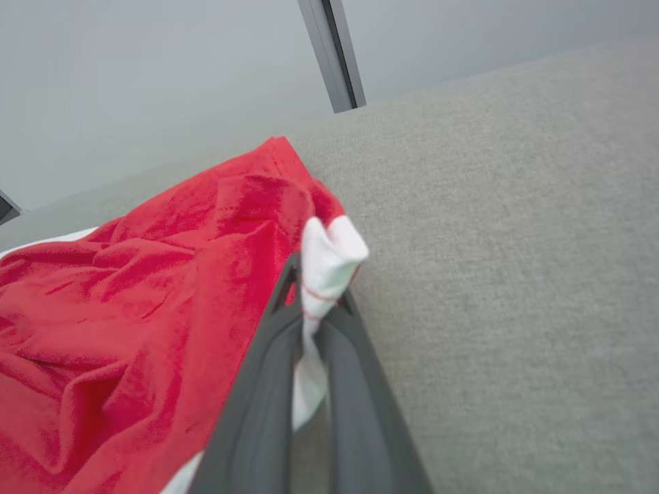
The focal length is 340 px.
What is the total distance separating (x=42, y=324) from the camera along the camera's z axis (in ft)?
0.611

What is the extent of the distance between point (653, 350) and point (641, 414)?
0.077 ft

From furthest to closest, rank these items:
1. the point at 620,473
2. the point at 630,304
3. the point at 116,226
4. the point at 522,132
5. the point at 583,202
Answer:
1. the point at 116,226
2. the point at 522,132
3. the point at 583,202
4. the point at 630,304
5. the point at 620,473

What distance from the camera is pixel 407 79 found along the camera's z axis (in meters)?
0.574

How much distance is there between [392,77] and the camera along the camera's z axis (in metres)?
0.574

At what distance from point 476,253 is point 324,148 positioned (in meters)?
0.169

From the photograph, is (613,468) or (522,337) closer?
(613,468)

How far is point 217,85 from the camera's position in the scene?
0.620 metres

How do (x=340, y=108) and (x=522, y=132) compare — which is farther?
(x=340, y=108)

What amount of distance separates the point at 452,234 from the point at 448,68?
507 millimetres

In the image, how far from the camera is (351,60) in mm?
571

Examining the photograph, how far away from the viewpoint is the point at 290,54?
0.574 meters

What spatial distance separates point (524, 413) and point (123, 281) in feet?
0.722

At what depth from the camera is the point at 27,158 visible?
78.6 cm

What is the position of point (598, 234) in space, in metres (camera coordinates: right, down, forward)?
(0.117, -0.005, 0.148)

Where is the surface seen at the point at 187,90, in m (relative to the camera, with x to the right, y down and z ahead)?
(-0.275, -0.304, 0.633)

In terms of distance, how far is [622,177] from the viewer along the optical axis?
16.6cm

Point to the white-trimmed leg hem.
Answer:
[327,253]
